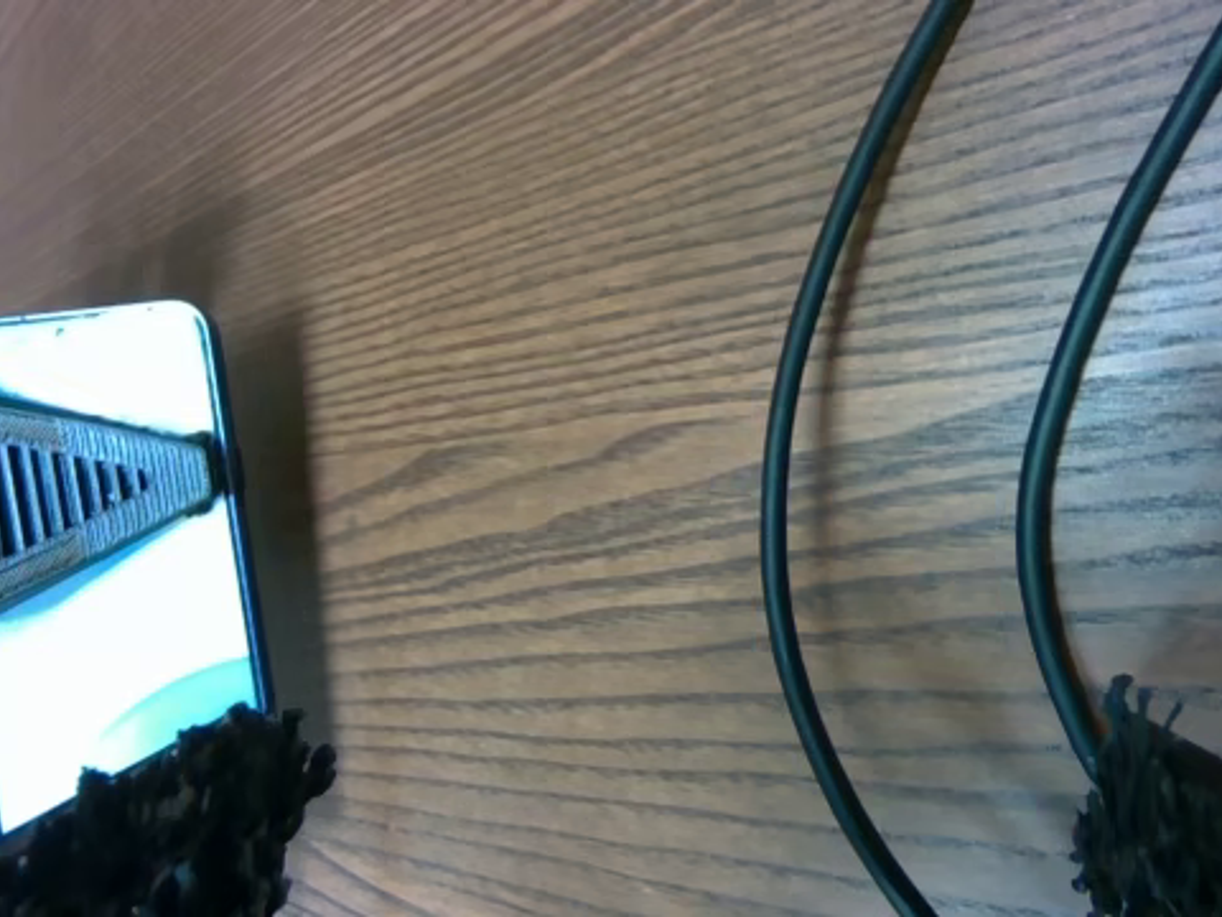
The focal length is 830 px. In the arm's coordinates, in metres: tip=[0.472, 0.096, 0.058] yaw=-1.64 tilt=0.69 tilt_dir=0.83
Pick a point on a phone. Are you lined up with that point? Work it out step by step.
Phone: pixel (118, 661)
Where the gripper would land if lowered straight down: (900, 639)
Error right in the picture: about -0.220 m
Error up in the picture: about -0.030 m
Picture right, in the arm's axes = (cos(yaw), sin(yaw)) = (cos(-1.64), sin(-1.64)) = (-0.069, -0.998)
Picture up, in the arm's axes = (-sin(yaw), cos(yaw)) = (0.998, -0.069)
Move = error right * picture right + error up * picture up = -0.220 * (-0.069, -0.998) + (-0.030) * (0.998, -0.069) = (-0.015, 0.222) m
New position = tip + move = (0.472, 0.096) + (-0.015, 0.222) = (0.457, 0.318) m
Distance to move = sqrt((-0.015)^2 + 0.222^2) = 0.223 m
Lined up (within 0.02 m)? 0.223 >= 0.02, so no
